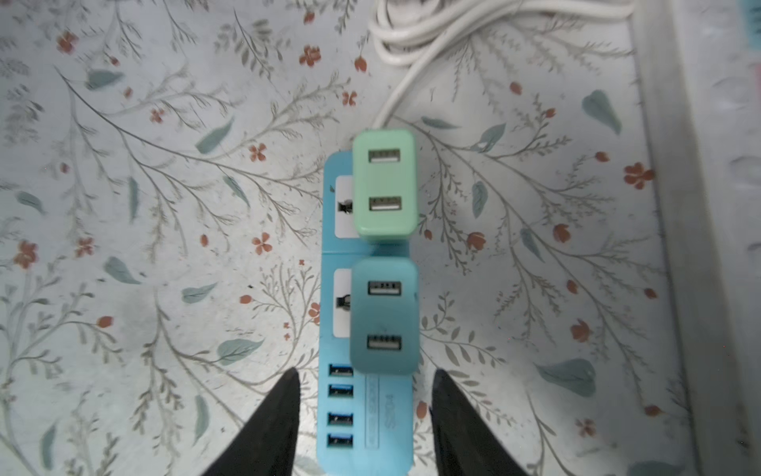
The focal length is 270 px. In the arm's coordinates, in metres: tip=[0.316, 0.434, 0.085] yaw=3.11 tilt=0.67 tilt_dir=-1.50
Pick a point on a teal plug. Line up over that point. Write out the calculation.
Teal plug: pixel (383, 315)
Where the gripper would land: (363, 382)
Error right in the picture ~ 0.007 m
Error up in the picture ~ 0.021 m
Picture right, in the arm's axes = (cos(yaw), sin(yaw)) = (cos(3.11), sin(3.11)) = (-1.000, 0.032)
Picture up, in the arm's axes = (-sin(yaw), cos(yaw)) = (-0.032, -1.000)
Move = error right * picture right + error up * picture up = 0.007 * (-1.000, 0.032) + 0.021 * (-0.032, -1.000) = (-0.008, -0.021) m
Target = tip + move = (0.316, 0.434) + (-0.008, -0.021) = (0.308, 0.413) m
Length of the move = sqrt((-0.008)**2 + (-0.021)**2) = 0.022 m
Lined up already (within 0.02 m)? 0.022 >= 0.02, so no
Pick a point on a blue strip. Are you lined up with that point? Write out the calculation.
Blue strip: pixel (387, 445)
Where the gripper would land: (363, 382)
Error right in the picture ~ 0.008 m
Error up in the picture ~ -0.035 m
Picture right, in the arm's axes = (cos(yaw), sin(yaw)) = (cos(3.11), sin(3.11)) = (-1.000, 0.032)
Picture up, in the arm's axes = (-sin(yaw), cos(yaw)) = (-0.032, -1.000)
Move = error right * picture right + error up * picture up = 0.008 * (-1.000, 0.032) + (-0.035) * (-0.032, -1.000) = (-0.007, 0.035) m
Target = tip + move = (0.316, 0.434) + (-0.007, 0.035) = (0.309, 0.469) m
Length of the move = sqrt((-0.007)**2 + 0.035**2) = 0.036 m
Lined up (within 0.02 m)? 0.036 >= 0.02, so no
